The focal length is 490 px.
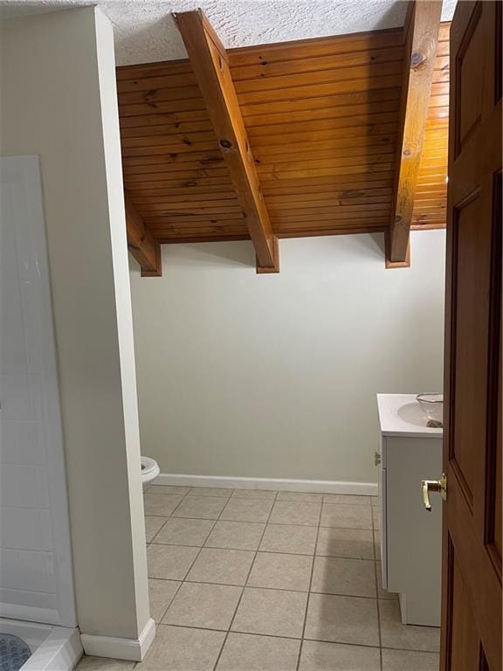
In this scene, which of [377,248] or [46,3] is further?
[377,248]

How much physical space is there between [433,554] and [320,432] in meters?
1.40

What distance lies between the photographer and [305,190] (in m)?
2.70

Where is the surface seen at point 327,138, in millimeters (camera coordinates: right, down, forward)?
(360, -938, 2344)

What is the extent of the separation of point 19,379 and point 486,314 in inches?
65.8

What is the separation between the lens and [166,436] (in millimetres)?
3617

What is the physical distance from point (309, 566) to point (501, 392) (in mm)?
2098

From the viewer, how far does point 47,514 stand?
1942mm

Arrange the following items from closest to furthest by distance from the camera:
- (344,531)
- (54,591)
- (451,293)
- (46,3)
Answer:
(451,293) → (46,3) → (54,591) → (344,531)

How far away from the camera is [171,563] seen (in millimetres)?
2621

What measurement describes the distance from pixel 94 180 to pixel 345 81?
112 centimetres

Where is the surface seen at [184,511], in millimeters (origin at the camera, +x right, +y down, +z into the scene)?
(-436, 1149, 3213)

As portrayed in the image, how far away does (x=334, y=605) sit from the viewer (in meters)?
2.23

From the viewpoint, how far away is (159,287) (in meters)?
3.48

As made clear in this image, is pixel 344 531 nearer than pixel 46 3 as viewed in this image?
No

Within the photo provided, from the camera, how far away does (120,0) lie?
62.9 inches

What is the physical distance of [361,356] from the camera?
3.25 meters

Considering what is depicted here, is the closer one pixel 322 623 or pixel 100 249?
pixel 100 249

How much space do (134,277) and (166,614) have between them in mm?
2158

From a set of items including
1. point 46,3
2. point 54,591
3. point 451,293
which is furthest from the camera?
point 54,591

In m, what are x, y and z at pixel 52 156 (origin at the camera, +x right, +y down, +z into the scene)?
(-0.71, -0.63, 1.75)

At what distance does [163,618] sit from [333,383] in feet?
5.69

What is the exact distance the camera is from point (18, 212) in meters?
1.78
